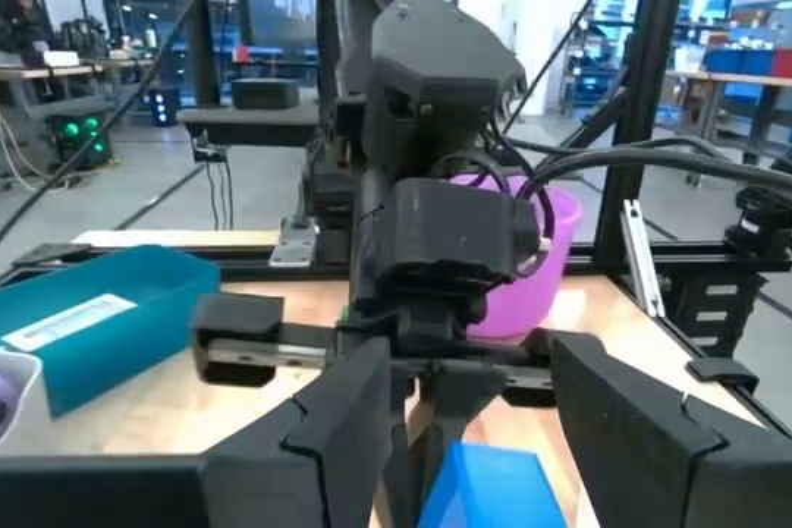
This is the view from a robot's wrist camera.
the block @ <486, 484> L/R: Right.
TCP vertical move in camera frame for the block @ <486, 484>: Down.
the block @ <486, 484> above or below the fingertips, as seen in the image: Below.
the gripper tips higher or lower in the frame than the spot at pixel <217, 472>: Higher.
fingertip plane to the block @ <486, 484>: 0.9 in.
